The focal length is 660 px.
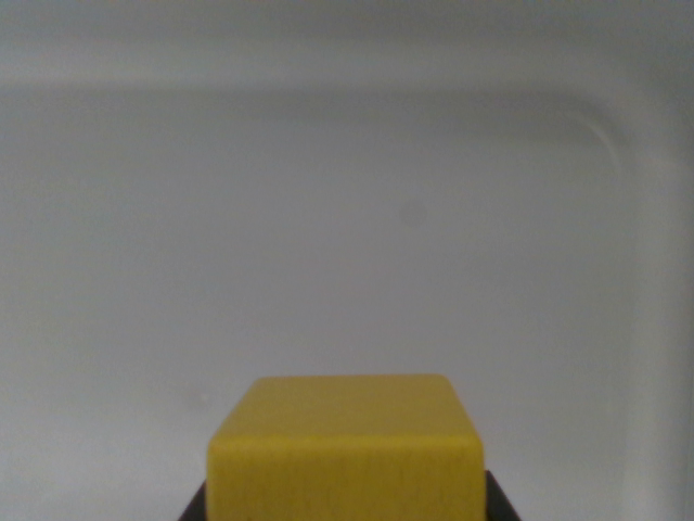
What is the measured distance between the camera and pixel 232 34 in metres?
0.371

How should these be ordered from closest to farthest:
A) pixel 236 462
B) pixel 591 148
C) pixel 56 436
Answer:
pixel 236 462
pixel 591 148
pixel 56 436

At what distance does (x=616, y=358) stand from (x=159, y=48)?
31.0 centimetres

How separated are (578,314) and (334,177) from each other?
0.518ft

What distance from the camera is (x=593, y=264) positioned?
14.66 inches

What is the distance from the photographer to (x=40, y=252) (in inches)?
15.25

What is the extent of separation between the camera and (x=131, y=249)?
15.14 inches

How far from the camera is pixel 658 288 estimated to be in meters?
0.370

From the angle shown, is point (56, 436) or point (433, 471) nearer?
point (433, 471)

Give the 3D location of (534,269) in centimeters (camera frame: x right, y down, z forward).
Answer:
(10.3, 0.1, 37.4)

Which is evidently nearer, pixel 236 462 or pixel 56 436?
pixel 236 462

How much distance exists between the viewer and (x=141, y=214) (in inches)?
15.07

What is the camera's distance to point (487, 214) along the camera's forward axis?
373mm

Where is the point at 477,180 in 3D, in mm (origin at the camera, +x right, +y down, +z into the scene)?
(71, -49, 372)

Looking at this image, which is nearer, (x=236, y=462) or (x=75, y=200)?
(x=236, y=462)

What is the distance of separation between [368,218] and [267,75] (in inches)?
3.85

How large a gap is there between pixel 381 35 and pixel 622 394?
0.794ft

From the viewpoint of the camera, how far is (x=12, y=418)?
396mm

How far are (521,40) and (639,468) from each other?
0.248 metres

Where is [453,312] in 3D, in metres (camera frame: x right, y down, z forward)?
(0.058, 0.025, 0.379)

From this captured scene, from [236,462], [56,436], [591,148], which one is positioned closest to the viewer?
[236,462]

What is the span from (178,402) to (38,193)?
0.474 ft

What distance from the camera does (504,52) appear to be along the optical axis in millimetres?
365
